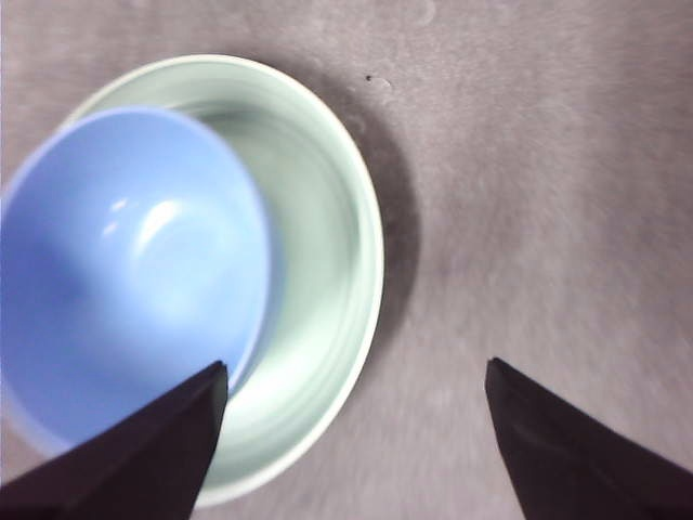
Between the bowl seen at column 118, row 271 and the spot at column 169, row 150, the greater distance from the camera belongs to the bowl seen at column 118, row 271.
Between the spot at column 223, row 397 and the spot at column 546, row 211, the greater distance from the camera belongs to the spot at column 546, row 211.
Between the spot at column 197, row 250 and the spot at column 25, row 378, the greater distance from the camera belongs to the spot at column 197, row 250.
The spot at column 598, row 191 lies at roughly 0.204 m from the camera.
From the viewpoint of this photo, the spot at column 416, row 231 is 0.224 m away.
